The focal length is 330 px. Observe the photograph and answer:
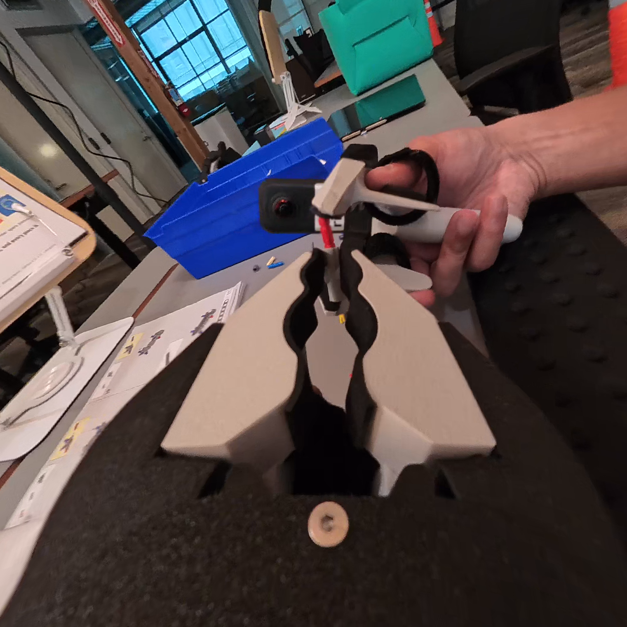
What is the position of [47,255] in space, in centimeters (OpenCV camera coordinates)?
(-34.4, -8.0, 45.3)

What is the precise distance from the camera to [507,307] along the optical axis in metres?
0.213

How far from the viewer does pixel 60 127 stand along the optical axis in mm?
4141

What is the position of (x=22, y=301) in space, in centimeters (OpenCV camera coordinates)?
(-33.6, -1.8, 41.0)

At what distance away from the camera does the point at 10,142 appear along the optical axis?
3.659m

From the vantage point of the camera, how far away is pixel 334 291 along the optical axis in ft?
0.469

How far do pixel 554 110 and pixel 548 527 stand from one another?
0.973 feet

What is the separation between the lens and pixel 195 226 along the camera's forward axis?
478 mm

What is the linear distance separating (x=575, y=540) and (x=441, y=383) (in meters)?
0.034

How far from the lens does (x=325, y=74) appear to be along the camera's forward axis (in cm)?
244.0

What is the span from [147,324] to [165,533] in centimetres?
50.6

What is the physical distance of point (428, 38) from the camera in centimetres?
99.7

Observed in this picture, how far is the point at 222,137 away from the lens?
4922 mm

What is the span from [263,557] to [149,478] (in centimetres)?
2.7

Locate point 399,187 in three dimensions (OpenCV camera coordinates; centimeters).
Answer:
(4.8, -7.1, 17.6)

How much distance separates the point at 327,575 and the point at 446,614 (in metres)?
0.015

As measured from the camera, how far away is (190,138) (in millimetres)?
4105
